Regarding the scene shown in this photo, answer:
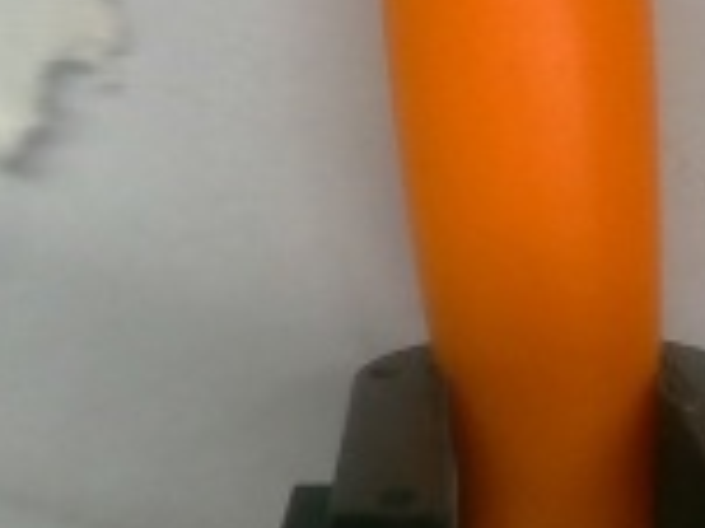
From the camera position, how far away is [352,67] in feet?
0.393

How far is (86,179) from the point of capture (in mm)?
124

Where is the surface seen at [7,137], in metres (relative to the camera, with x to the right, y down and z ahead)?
(-0.040, -0.014, 0.125)

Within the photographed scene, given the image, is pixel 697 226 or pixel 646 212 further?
pixel 697 226

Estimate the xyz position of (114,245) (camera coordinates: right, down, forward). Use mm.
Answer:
(-27, -2, 123)

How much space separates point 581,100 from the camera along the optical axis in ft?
0.269

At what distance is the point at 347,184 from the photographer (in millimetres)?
119

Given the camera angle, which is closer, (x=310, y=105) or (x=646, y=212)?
(x=646, y=212)

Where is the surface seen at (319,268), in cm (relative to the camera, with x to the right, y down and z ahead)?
(-0.3, 0.1, 11.8)

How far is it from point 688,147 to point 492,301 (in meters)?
0.041

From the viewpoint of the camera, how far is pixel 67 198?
0.124 m

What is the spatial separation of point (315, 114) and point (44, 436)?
0.049 metres

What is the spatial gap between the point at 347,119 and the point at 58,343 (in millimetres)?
43

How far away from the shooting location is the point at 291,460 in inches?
4.61

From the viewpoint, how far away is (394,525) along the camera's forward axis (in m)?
0.070

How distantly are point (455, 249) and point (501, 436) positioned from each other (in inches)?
0.65

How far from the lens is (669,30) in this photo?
11.4 centimetres

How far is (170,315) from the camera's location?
0.397ft

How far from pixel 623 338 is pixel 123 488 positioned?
0.212ft

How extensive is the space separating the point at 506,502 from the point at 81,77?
73mm

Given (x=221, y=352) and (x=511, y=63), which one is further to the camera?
(x=221, y=352)
